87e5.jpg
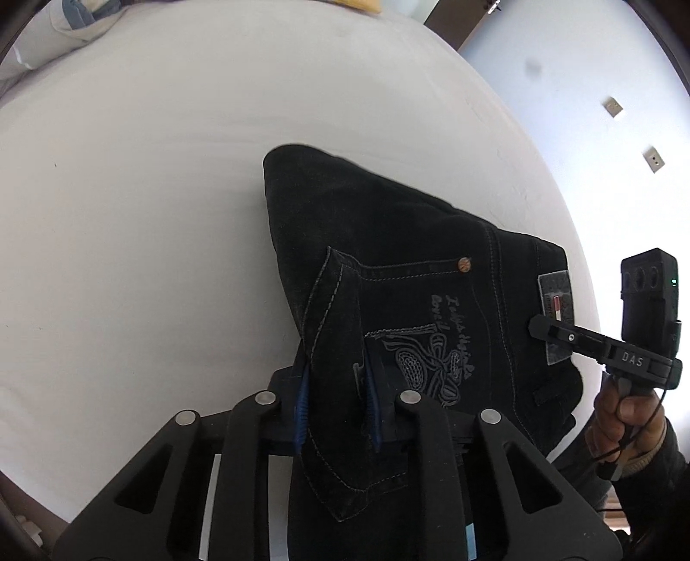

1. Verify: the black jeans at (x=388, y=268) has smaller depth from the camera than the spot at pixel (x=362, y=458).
No.
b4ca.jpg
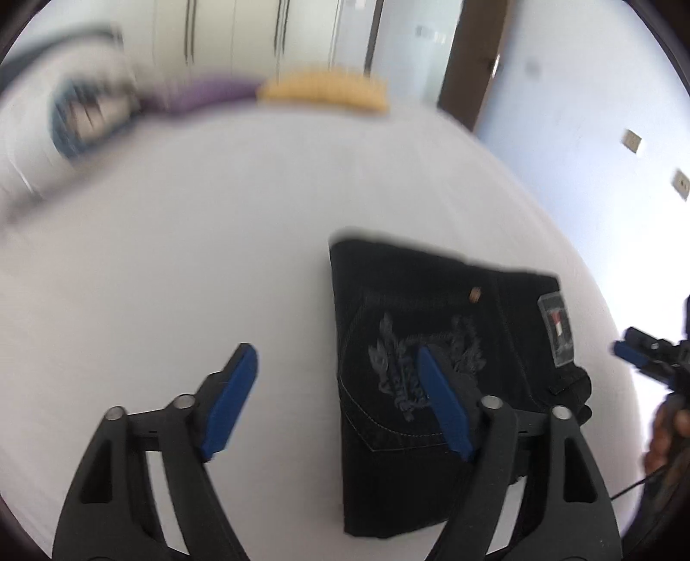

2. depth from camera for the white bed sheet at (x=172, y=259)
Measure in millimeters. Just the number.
243
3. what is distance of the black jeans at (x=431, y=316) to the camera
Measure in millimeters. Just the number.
217
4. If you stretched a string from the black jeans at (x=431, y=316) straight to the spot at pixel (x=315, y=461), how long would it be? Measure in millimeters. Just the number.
146
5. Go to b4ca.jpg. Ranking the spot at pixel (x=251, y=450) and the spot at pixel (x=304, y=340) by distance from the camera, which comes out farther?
spot at pixel (x=304, y=340)
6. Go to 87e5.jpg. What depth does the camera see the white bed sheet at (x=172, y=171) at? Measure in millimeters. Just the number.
155
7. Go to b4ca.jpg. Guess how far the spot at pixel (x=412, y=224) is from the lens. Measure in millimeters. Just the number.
319
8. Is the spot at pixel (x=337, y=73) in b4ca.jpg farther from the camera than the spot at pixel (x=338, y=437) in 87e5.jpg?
Yes.
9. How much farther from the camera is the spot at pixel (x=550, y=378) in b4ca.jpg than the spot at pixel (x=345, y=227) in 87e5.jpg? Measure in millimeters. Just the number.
49
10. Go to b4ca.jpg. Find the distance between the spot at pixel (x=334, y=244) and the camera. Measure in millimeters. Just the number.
260
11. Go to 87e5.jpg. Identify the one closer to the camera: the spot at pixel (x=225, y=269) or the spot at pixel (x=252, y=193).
spot at pixel (x=225, y=269)
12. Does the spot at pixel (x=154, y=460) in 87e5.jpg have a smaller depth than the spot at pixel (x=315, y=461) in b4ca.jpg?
Yes.
